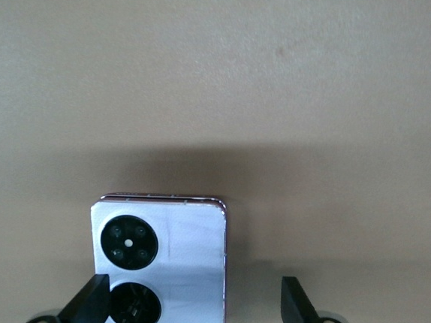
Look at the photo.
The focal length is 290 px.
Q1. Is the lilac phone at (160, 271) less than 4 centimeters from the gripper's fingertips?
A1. Yes.

